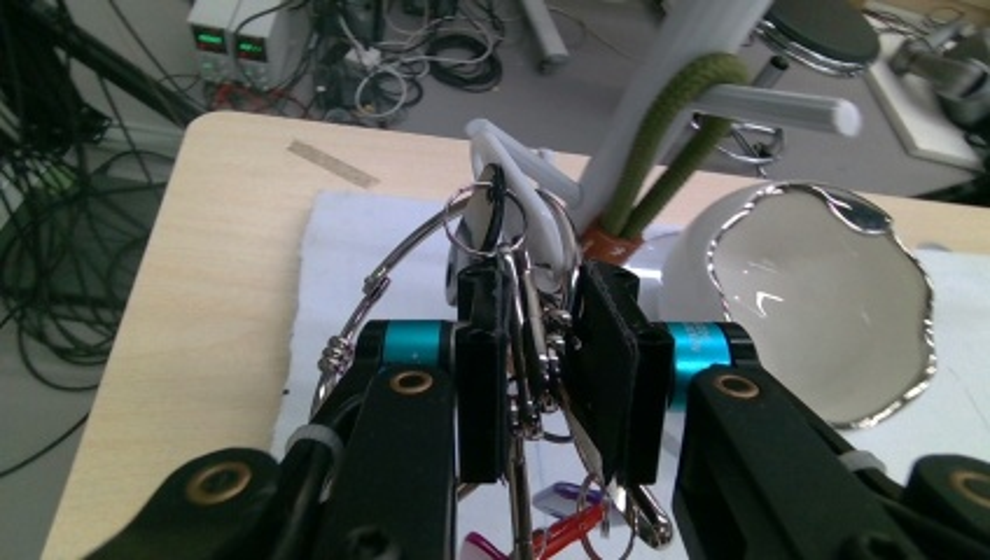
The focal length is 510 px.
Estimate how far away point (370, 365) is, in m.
0.08
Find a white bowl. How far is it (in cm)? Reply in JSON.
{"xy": [788, 262], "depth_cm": 30.7}
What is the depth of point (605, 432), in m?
0.09
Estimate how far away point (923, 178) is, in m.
1.70
